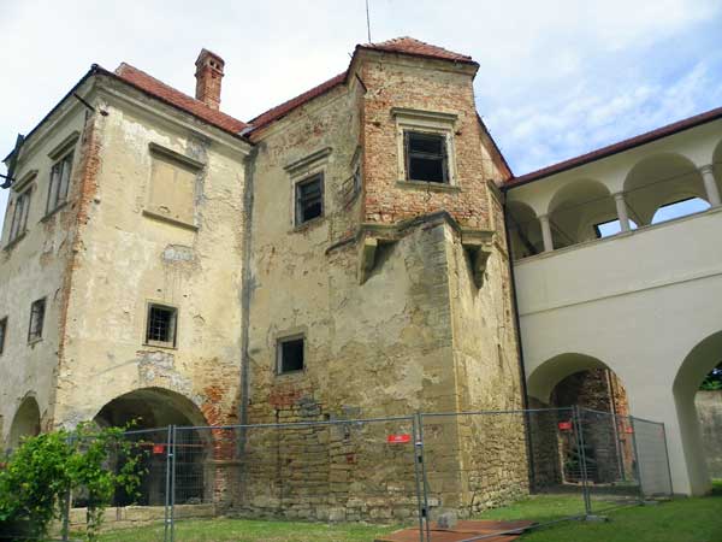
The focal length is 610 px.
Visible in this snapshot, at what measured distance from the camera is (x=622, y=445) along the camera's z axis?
15.1 meters

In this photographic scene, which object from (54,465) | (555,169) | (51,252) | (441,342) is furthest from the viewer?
(555,169)

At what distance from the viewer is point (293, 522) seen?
39.0 feet

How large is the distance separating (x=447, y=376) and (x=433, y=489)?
196 centimetres

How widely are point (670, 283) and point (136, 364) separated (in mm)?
11667

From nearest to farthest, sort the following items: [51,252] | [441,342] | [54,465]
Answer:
[54,465] < [441,342] < [51,252]

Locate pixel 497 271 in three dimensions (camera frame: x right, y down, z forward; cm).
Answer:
(337, 1, 1498)

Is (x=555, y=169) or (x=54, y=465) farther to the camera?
(x=555, y=169)

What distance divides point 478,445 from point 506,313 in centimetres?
445

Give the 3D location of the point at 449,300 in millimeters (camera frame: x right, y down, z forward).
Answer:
(1660, 553, 11391)

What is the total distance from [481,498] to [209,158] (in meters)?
10.3

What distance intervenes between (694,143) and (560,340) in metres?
5.54

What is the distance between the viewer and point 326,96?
15.2m

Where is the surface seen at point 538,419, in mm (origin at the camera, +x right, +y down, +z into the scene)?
(4641, 3886, 15875)

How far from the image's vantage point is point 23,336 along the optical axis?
13398 millimetres

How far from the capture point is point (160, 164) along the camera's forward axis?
14469 mm

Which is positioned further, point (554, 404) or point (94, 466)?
point (554, 404)

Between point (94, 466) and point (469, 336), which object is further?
point (469, 336)

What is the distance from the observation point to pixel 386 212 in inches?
495

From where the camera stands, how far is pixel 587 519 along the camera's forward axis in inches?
338

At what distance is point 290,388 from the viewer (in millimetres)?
13773

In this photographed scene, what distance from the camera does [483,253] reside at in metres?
12.7

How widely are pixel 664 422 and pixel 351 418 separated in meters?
6.69
